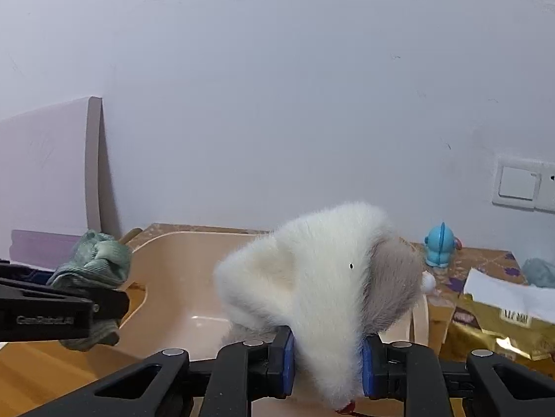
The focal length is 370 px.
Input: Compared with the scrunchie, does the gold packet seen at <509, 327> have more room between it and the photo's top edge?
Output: yes
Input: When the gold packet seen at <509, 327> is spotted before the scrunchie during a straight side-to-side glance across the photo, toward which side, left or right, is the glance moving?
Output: left
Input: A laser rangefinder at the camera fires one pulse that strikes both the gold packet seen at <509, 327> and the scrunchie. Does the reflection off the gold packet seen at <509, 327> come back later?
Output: yes
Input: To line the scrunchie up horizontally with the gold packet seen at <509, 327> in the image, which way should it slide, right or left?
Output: right
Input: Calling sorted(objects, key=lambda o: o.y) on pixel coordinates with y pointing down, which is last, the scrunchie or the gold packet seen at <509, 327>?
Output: the gold packet
